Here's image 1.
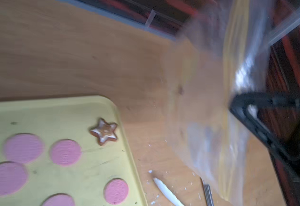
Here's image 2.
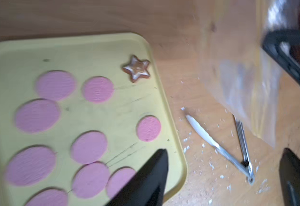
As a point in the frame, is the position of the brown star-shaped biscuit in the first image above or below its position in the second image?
below
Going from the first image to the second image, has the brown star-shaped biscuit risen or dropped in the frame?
risen
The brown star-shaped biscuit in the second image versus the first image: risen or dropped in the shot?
risen
